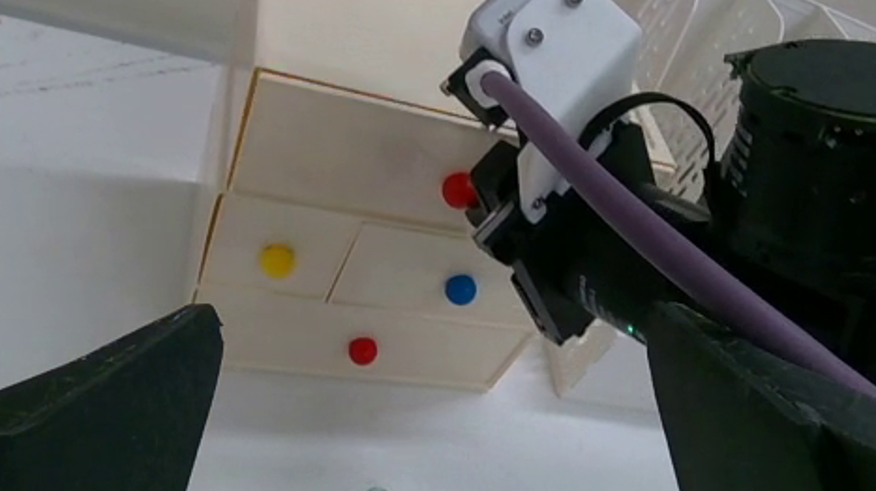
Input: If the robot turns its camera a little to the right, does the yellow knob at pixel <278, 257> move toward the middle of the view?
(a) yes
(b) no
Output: b
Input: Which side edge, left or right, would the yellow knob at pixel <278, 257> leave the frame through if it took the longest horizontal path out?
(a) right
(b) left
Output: a
